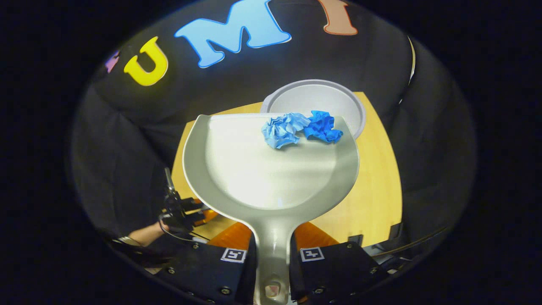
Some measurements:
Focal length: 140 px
[INFO] straight-line distance the surface at column 233, row 238 to the surface at column 227, row 135: 14 cm.
[INFO] sensor-to-surface at column 214, row 101 distance: 47 cm.
[INFO] the surface at column 239, row 208–the surface at column 302, row 214 distance: 7 cm.
[INFO] true distance the surface at column 214, row 101 to the surface at column 217, row 133: 39 cm.
[INFO] the surface at column 239, row 208 compared to the surface at column 227, row 135, nearer: The surface at column 239, row 208.
[INFO] depth at the surface at column 233, row 238: 9 cm.
[INFO] deeper of the surface at column 289, row 155 and the surface at column 302, row 214: The surface at column 289, row 155.
[INFO] the surface at column 217, row 133 depth value: 18 cm.
